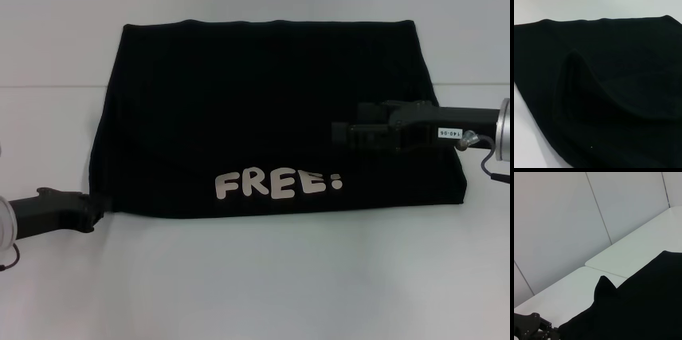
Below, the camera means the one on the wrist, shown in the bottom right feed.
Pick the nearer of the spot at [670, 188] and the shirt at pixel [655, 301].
the shirt at pixel [655, 301]
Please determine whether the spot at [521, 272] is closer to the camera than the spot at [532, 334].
no
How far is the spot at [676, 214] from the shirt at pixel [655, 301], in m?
roughly 0.605m
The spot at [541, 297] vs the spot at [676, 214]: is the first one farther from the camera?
no
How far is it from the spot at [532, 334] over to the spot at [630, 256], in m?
roughly 0.422m
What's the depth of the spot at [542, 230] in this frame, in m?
roughly 0.782m
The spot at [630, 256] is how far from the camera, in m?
roughly 0.738m
